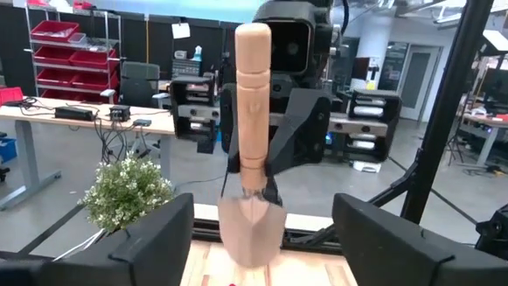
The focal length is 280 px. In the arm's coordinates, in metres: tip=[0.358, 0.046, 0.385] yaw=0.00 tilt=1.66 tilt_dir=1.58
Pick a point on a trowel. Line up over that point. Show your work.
Trowel: pixel (252, 188)
Spot straight below the gripper: below the image
Offset right in the image ≈ -0.002 m
Offset up in the image ≈ 0.051 m
Image right, in the arm's axes = (cos(yaw), sin(yaw)) = (cos(0.00), sin(0.00)) = (1.000, 0.000)
Image up, in the arm's axes = (-sin(yaw), cos(yaw)) = (0.000, 1.000)
Move = offset right × image right + offset up × image up = -0.002 × (1.000, 0.000) + 0.051 × (0.000, 1.000) = (-0.002, 0.051) m
Target = tip + move = (0.358, 0.046) + (-0.002, 0.051) = (0.356, 0.097) m
Distance to move = √((-0.002)² + 0.051²) = 0.051 m
Lined up to begin with (within 0.02 m)? 0.051 ≥ 0.02, so no
